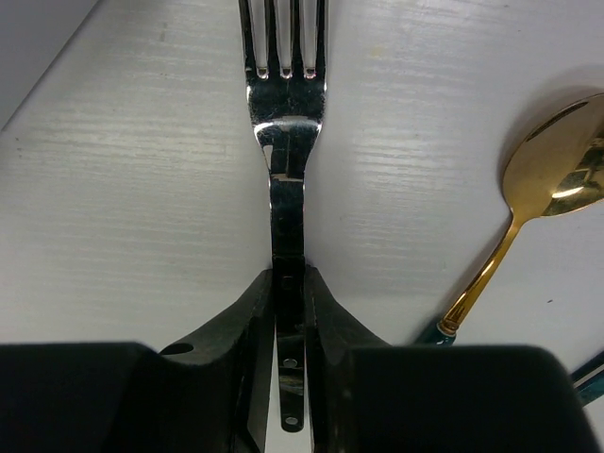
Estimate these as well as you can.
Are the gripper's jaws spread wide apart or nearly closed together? They are nearly closed together, around the handle of the fork.
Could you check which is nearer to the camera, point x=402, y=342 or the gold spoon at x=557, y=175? gold spoon at x=557, y=175
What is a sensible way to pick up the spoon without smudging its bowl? Grip it by the handle and keep the fingers off the shiny bowl.
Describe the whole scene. A black gripper reaches in from the bottom, with its jaws around the handle of a shiny silver fork above a pale surface. To the right lies a gold spoon with a dark teal handle, and part of another dark teal item shows at the lower right edge. A plain grey shape cuts across the upper left corner.
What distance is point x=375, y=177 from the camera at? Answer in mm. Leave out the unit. 125
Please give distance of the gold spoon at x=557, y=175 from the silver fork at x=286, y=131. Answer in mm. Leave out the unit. 85
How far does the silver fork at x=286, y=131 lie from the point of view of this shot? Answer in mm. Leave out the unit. 110
